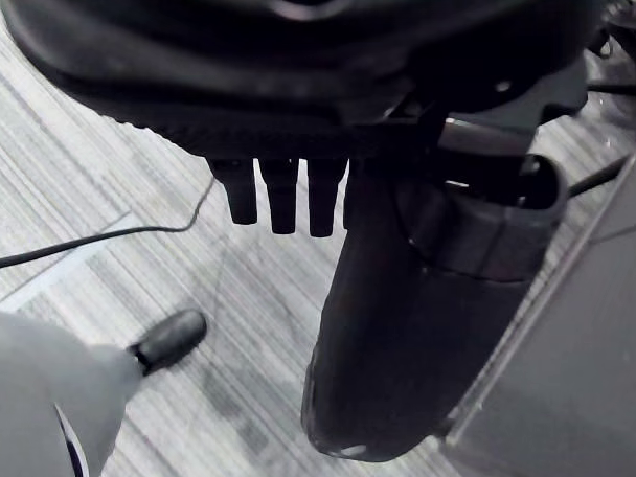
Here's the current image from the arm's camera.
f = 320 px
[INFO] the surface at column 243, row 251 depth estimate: 26.2 inches
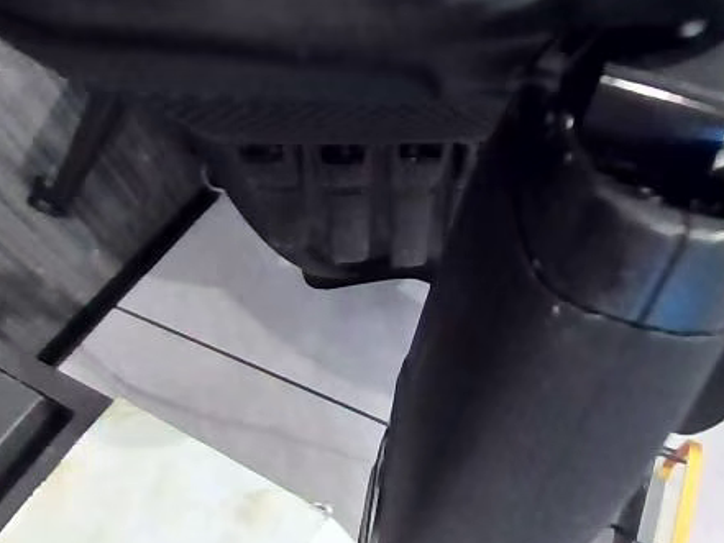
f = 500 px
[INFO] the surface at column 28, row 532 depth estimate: 11.1 inches
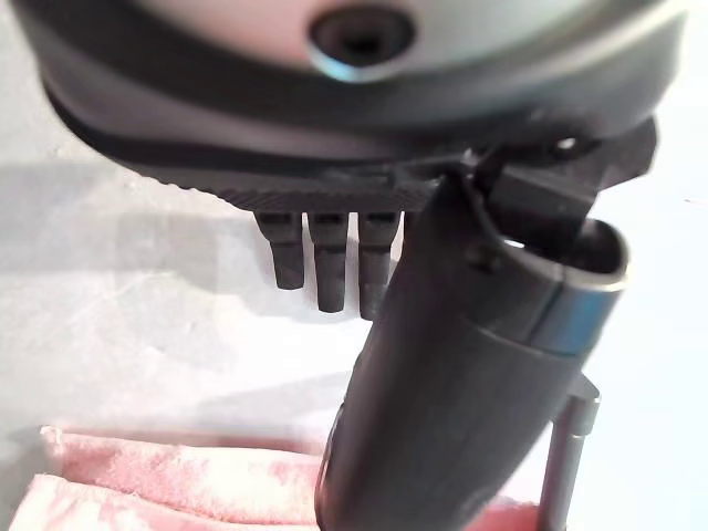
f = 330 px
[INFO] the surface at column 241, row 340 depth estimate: 8.5 inches
